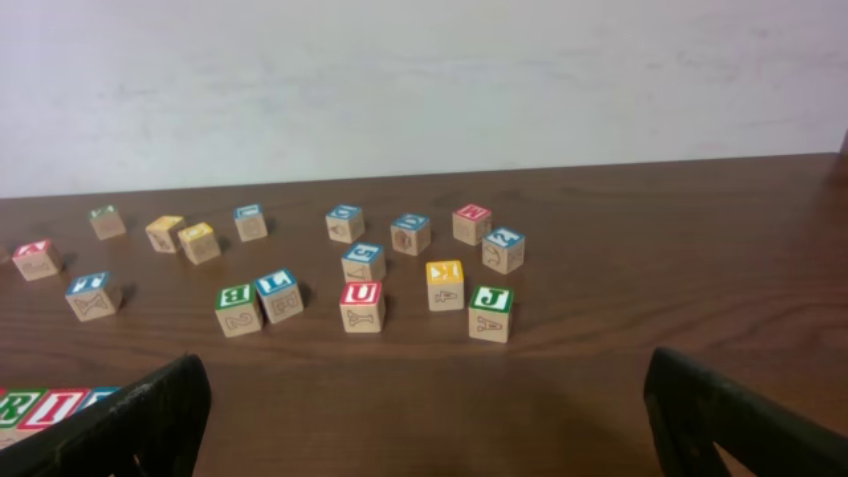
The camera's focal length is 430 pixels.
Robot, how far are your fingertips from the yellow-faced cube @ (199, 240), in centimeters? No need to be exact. Roughly 42 cm
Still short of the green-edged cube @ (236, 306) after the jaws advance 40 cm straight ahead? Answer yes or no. No
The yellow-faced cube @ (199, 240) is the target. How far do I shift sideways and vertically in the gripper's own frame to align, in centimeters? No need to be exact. Left: 23 cm, down: 12 cm
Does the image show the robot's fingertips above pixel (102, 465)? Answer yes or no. Yes
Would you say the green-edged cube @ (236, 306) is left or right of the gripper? Left
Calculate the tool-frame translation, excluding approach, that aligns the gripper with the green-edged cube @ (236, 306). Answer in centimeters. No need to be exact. Left: 15 cm, down: 12 cm
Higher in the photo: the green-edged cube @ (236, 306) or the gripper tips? The green-edged cube @ (236, 306)
